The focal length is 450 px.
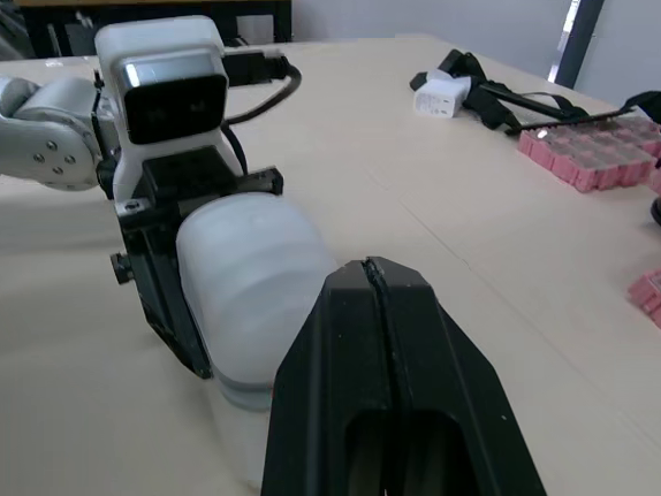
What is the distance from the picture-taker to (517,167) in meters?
0.42

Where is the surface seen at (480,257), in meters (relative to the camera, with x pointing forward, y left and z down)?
(0.312, -0.104, 0.006)

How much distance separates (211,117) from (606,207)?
336mm

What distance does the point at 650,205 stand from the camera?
37.9 cm

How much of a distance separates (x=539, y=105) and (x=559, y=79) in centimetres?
54.5

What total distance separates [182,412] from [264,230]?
120mm

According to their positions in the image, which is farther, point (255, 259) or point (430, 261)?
point (430, 261)

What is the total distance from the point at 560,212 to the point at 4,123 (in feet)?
1.27

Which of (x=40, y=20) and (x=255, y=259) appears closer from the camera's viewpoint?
(x=255, y=259)

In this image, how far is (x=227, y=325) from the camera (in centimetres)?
12.2

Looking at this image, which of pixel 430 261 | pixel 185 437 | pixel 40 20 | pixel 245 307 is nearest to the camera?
pixel 245 307

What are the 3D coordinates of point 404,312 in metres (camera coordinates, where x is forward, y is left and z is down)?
(0.070, -0.011, 0.010)

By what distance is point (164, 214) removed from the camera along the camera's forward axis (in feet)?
0.61

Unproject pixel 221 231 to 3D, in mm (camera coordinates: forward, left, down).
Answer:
(136, 33, -5)

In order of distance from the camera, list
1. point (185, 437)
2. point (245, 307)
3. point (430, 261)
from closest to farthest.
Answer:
point (245, 307) → point (185, 437) → point (430, 261)

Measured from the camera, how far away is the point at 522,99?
496 millimetres

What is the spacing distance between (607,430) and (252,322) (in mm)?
189

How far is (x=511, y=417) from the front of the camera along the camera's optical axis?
0.06 meters

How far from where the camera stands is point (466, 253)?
1.030 ft

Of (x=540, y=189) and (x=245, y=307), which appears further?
(x=540, y=189)

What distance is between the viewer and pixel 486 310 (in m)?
0.27

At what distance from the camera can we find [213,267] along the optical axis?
128 mm

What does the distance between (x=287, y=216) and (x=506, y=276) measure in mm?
202
